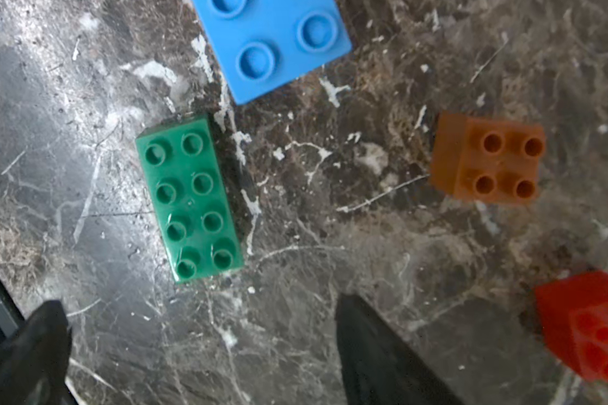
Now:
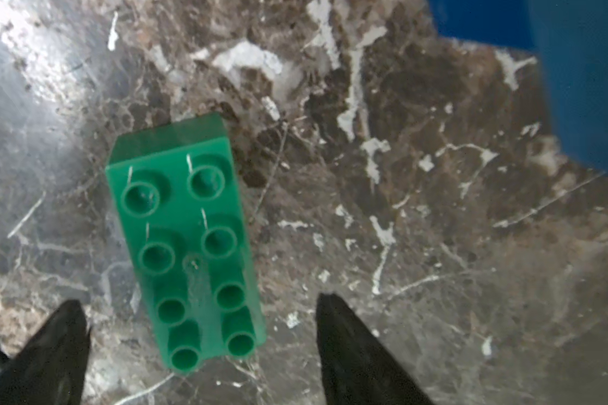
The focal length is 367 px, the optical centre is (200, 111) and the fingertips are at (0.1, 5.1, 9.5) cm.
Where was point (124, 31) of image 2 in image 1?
[82, 49]
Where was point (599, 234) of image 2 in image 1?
[427, 229]
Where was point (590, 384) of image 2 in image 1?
[451, 376]
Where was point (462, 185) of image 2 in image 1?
[308, 174]
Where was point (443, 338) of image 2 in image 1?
[309, 304]
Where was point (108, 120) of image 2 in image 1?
[69, 103]
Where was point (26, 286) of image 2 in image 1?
[8, 211]
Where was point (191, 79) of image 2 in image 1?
[120, 81]
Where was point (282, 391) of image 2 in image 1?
[181, 331]
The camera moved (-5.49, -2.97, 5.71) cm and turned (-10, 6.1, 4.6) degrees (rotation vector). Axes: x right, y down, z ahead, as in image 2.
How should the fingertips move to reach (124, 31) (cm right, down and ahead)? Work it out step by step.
Match in image 1: (82, 49)
Lens distortion: small
Without the rotation = (82, 49) rotated by (10, -6.1, -4.6) degrees = (23, -11)
Disparity in x = 23 − 124 = -101 px
Pixels from centre = 23 − 200 = -177 px
Depth = (focal length × move right − pixels from centre × move ahead) / disparity = (367 × (-5.49) − (-177) × 5.71) / (-101) = (-2014.83 − (-1010.67)) / (-101) = -1004.16 / (-101) = 9.9 cm
Right of the camera ≈ -2.1 cm
Down from the camera ≈ -2.0 cm
From the fingertips = (right, down, depth) − fingertips = (-2.1, -2.0, 9.9) − (0.1, 5.1, 9.5) = (-2.2, -7.1, 0.4) cm
If I closed now, would that point be between the fingertips? no
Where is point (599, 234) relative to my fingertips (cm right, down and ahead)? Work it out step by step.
Match in image 1: (427, 229)
Lens distortion: small
Without the rotation = (427, 229) rotated by (10, -6.1, -4.6) degrees = (375, 142)
Disparity in x = 375 − 599 = -224 px
Pixels from centre = 375 − 200 = 175 px
Depth = (focal length × move right − pixels from centre × move ahead) / disparity = (367 × (-5.49) − 175 × 5.71) / (-224) = (-2014.83 − 999.25) / (-224) = -3014.08 / (-224) = 13.5 cm
Right of the camera ≈ 14.7 cm
Down from the camera ≈ 4.2 cm
From the fingertips = (right, down, depth) − fingertips = (14.7, 4.2, 13.5) − (0.1, 5.1, 9.5) = (14.6, -0.9, 4.0) cm
If I closed now, would that point be between the fingertips? no
